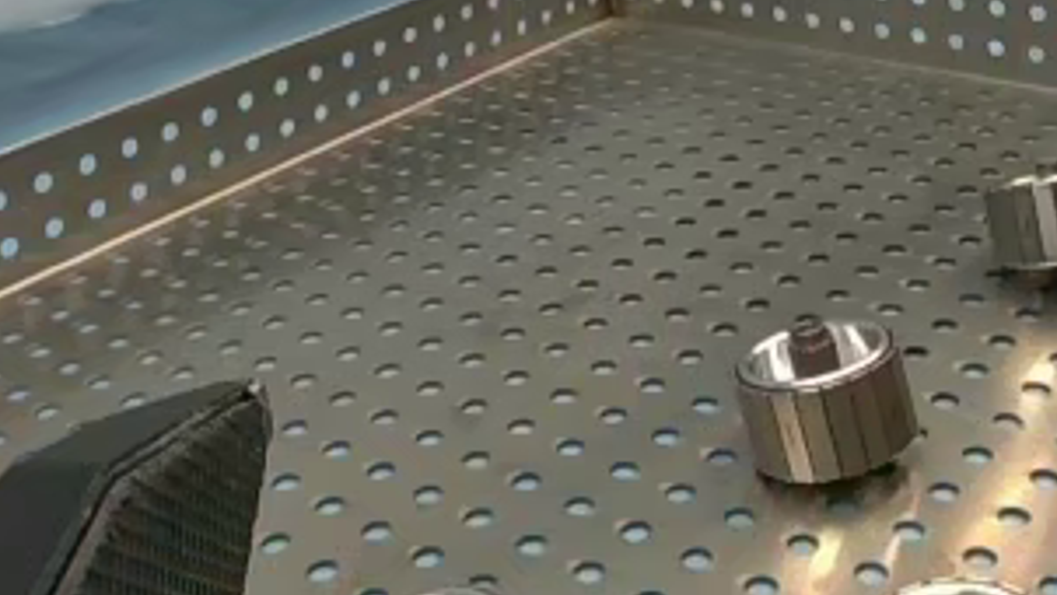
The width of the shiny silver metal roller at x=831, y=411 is 37 mm.
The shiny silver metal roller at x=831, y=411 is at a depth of 294 mm.
